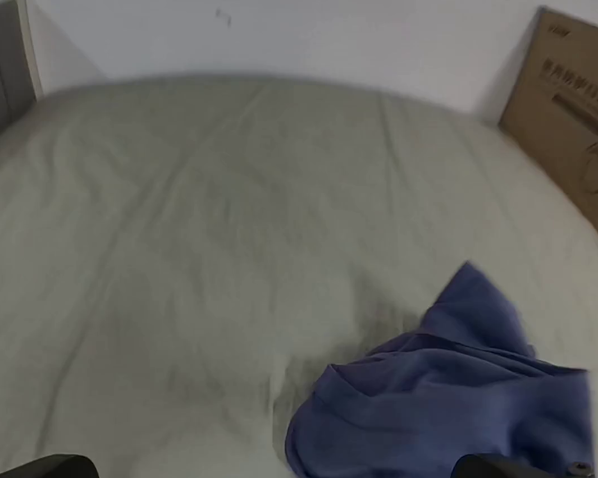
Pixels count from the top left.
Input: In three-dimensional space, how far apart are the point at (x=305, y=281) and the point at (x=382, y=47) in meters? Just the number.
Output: 0.850
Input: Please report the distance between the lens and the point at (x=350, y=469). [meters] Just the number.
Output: 0.137
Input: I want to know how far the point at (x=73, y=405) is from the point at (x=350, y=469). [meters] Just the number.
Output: 0.204
